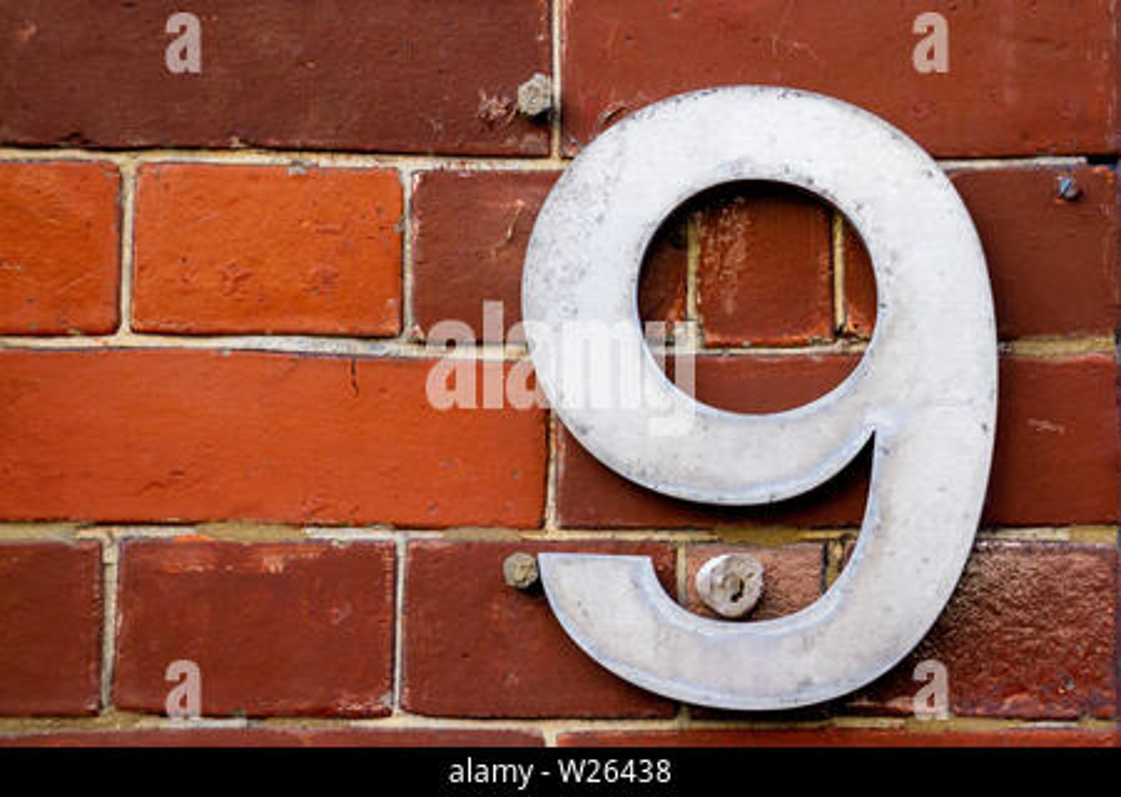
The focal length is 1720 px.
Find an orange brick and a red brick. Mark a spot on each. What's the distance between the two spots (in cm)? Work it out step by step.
Orange brick: at (267, 250), depth ≈ 66.2 cm
Red brick: at (257, 626), depth ≈ 65.4 cm
Offset in the image plane ≈ 14.4 cm
Depth offset = 66.2 - 65.4 = 0.8 cm
Total distance = √(offset in the image plane² + depth offset²) = √(14.4² + 0.8²) = 14.4 cm
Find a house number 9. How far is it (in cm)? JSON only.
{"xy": [788, 447], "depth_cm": 63.5}
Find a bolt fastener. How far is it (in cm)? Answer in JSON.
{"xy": [731, 584], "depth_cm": 64.7}
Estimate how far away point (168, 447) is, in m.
0.656
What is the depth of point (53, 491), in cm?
65.5
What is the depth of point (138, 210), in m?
0.662
